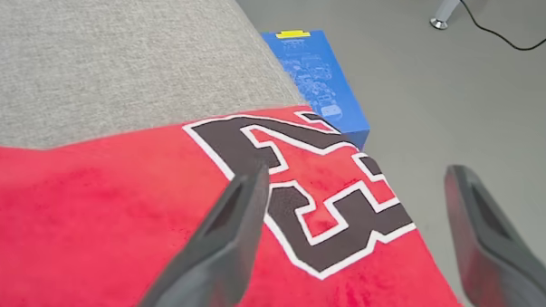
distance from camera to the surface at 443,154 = 33.3 inches
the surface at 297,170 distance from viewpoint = 7.7 inches
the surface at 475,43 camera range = 40.9 inches
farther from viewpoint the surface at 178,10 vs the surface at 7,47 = the surface at 178,10
